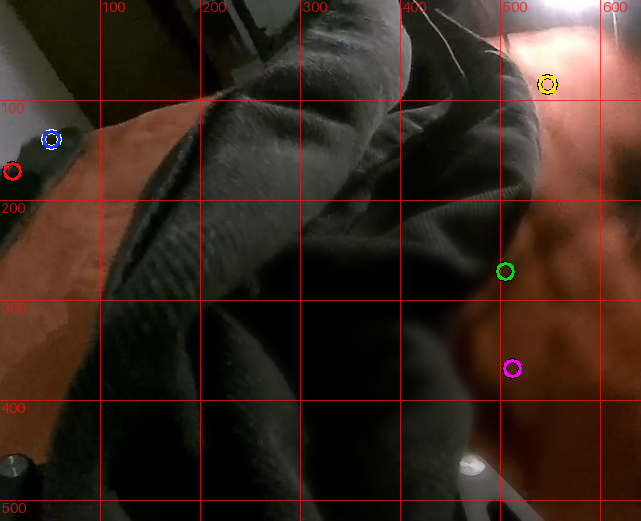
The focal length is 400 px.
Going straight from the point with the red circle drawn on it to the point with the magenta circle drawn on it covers 39 in.
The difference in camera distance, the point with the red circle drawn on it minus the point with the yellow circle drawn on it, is 8 in.
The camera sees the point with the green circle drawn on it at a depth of 12 in.
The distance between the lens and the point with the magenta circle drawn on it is 10 in.
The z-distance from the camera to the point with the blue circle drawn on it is 30 in.
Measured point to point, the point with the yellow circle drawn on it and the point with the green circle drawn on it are 15 in apart.
